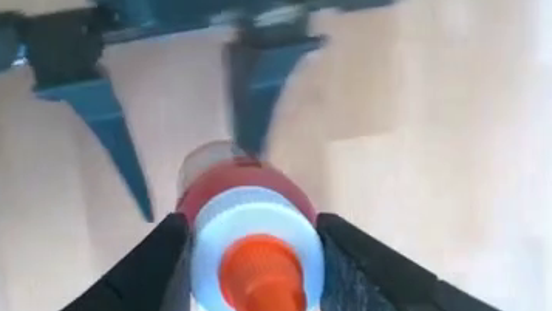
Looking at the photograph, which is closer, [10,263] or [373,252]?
[373,252]

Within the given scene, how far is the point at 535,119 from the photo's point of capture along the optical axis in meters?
0.33

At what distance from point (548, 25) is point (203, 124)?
0.22m

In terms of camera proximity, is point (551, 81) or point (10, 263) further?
point (551, 81)

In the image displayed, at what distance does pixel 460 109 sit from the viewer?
31.8 centimetres

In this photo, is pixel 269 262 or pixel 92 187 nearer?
pixel 269 262

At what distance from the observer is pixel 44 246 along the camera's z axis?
0.833 feet

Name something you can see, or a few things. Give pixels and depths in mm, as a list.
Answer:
- orange bottle [243,256]: 92 mm

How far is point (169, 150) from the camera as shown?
269mm

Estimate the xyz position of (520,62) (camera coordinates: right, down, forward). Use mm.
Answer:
(143, -55, 327)

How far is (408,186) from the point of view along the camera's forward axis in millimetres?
313

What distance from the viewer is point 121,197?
26.4cm

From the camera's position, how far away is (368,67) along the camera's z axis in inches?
11.75

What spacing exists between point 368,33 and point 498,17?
8.2cm

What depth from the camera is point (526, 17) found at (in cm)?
32.5

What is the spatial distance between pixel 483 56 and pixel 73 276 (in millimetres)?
266

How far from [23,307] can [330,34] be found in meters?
0.22

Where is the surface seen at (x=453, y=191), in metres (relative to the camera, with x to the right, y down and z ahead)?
(0.104, 0.021, 0.322)
